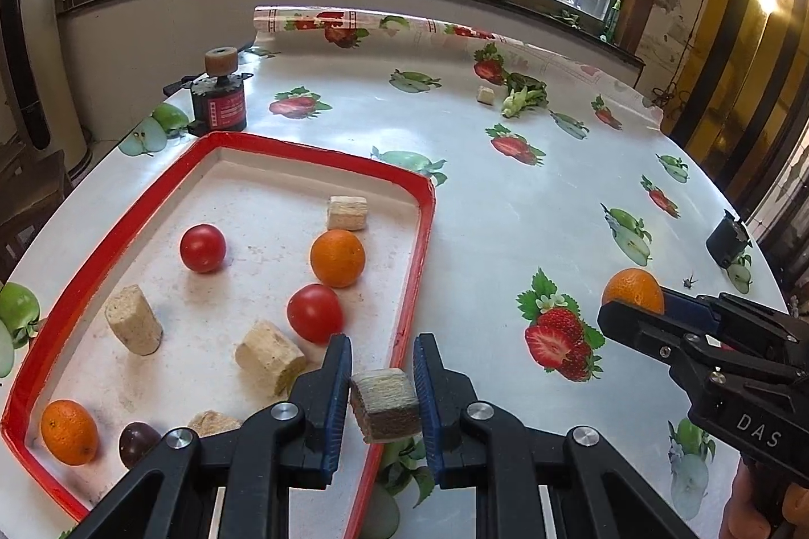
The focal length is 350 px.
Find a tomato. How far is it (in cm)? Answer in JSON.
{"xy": [314, 311], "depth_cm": 18.3}
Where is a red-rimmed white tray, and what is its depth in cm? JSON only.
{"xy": [263, 189], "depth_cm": 27.7}
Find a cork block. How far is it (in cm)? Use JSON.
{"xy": [134, 323], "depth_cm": 15.1}
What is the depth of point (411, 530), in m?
0.135
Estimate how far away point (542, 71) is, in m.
0.549
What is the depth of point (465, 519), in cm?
14.1
